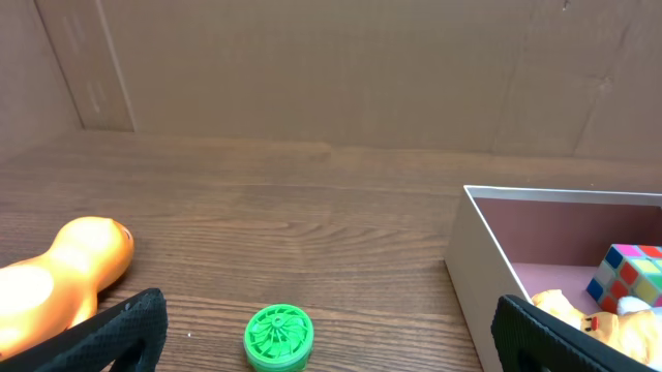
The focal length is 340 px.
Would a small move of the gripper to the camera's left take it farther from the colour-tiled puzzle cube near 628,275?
Yes.
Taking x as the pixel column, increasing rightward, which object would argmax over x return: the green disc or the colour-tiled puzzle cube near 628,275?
The colour-tiled puzzle cube.
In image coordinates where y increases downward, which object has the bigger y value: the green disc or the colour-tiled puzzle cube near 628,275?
The green disc.
